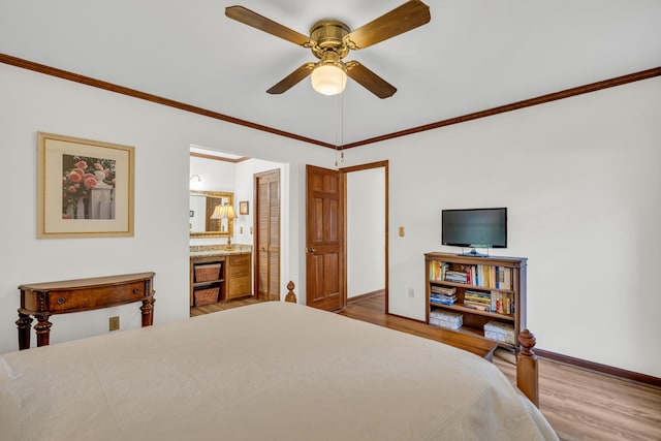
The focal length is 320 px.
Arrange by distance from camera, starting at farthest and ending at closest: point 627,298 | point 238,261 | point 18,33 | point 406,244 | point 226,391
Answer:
point 238,261 → point 406,244 → point 627,298 → point 18,33 → point 226,391

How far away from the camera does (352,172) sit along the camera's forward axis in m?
5.29

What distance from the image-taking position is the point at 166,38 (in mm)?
2092

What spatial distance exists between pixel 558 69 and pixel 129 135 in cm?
363

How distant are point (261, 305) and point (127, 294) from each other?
119 centimetres

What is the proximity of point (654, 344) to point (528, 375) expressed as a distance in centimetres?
189

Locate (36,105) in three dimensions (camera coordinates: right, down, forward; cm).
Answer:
(-225, -88, 243)

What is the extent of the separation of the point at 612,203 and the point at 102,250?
4.34 meters

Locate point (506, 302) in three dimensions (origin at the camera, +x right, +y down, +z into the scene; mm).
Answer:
(1682, 779, 3039)

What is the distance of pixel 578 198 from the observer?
2832 mm

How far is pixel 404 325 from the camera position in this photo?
281 centimetres

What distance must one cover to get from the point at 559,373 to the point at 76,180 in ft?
14.2

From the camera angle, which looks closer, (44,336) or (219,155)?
(44,336)

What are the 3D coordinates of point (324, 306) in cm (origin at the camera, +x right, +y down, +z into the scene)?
(-8, 121, 450)

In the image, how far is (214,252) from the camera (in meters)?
4.81

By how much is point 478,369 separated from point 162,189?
296 cm

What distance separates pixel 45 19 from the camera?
1.90 m

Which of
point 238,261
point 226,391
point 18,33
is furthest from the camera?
point 238,261

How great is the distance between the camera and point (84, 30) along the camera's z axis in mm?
2010

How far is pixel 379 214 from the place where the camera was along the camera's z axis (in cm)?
588

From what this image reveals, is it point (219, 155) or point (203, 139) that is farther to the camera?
point (219, 155)

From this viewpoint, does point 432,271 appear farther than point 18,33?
Yes

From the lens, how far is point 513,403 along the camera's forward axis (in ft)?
3.83
